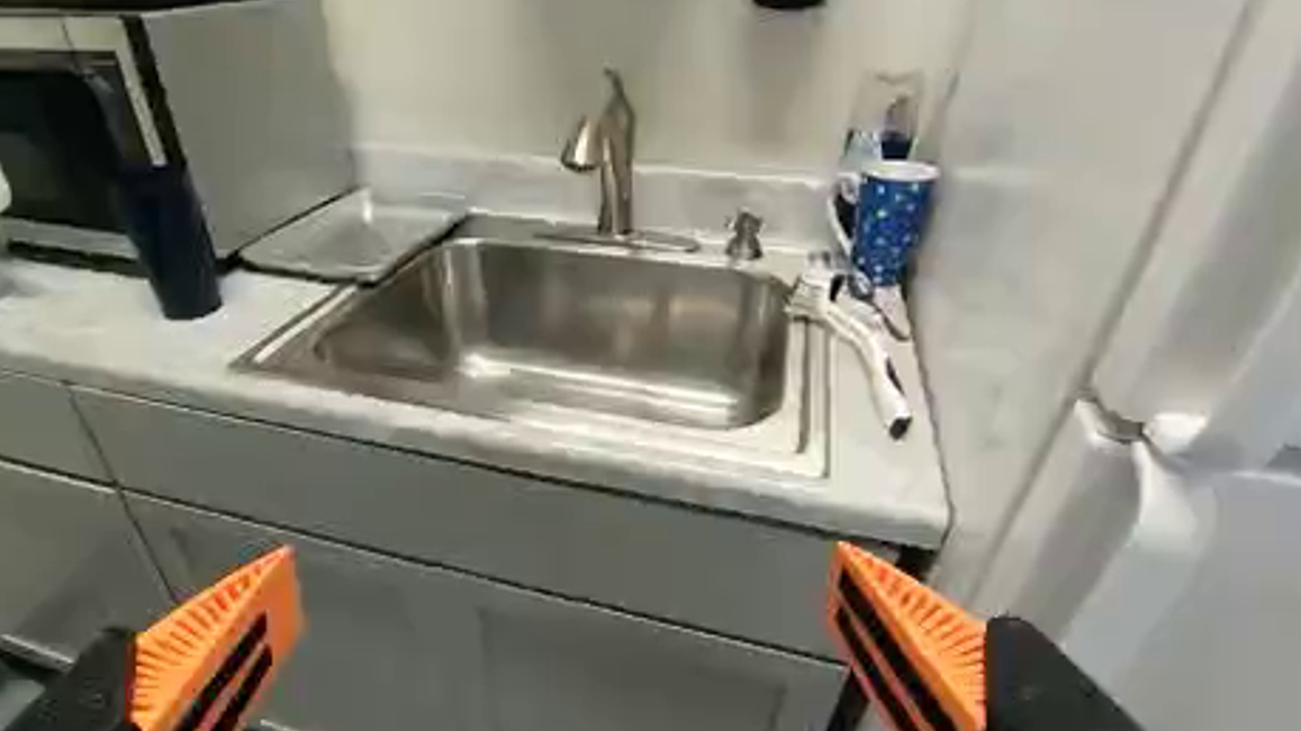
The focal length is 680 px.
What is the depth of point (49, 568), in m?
1.045
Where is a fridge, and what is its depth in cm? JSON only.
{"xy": [1177, 290], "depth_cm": 29.1}
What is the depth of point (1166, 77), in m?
0.322
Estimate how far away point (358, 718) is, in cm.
100.5
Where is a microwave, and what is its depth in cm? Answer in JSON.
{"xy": [222, 97], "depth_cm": 87.9}
